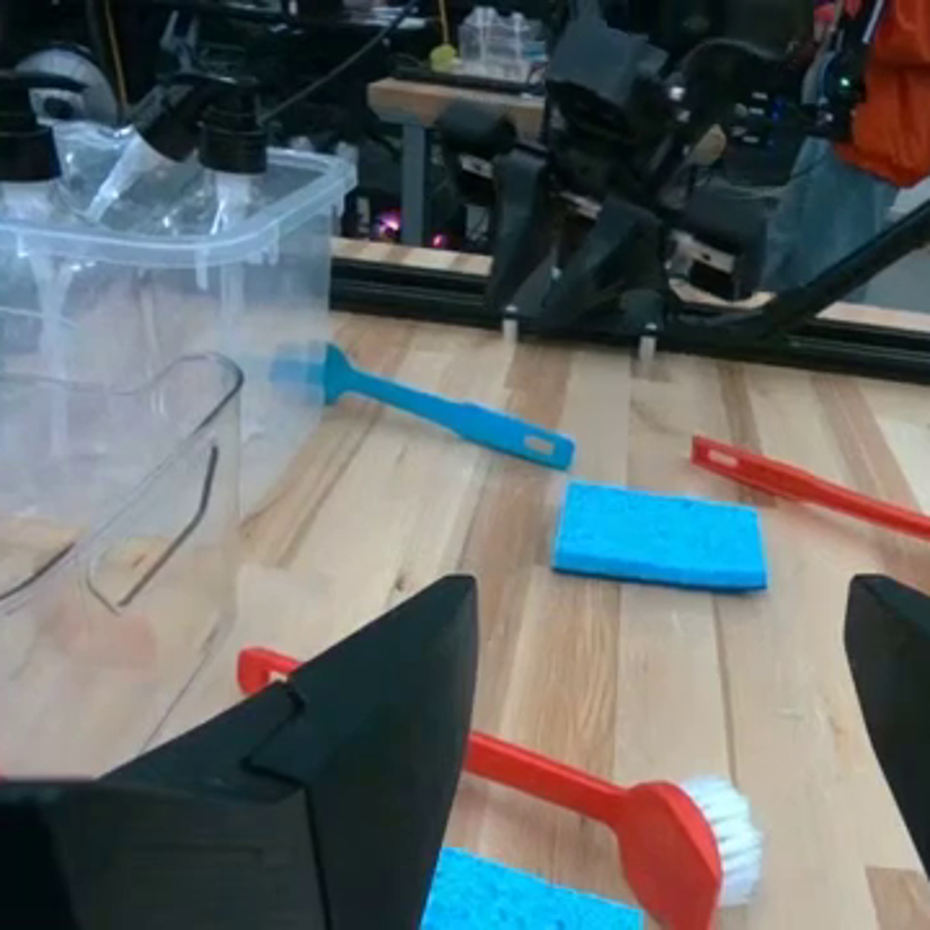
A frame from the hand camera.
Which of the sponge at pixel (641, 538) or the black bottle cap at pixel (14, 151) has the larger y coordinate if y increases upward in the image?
the black bottle cap
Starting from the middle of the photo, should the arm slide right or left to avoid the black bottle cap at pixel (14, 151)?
right
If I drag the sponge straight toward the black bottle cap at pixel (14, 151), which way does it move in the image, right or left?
left
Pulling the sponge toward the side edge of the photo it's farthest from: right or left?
left
